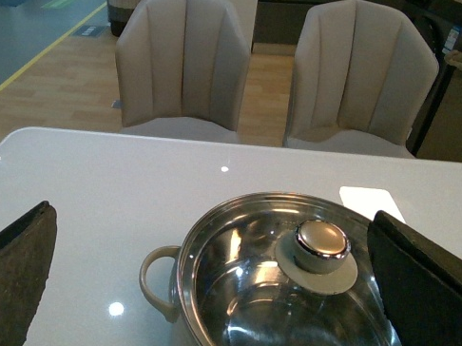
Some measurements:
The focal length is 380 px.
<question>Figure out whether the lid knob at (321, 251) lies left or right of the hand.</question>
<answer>right</answer>
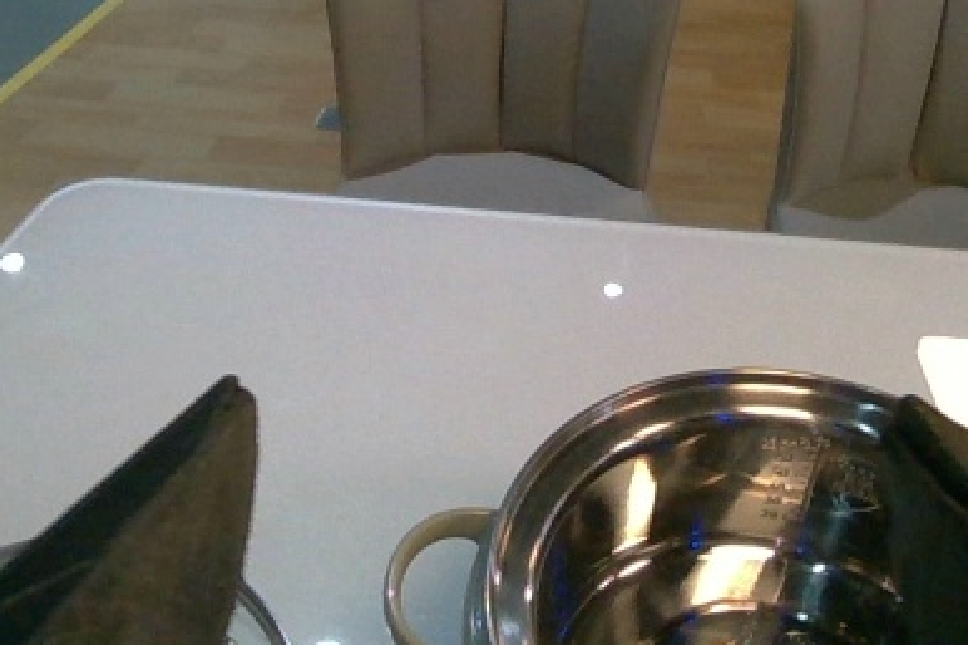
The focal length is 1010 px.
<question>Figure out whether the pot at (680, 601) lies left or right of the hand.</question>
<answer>right</answer>
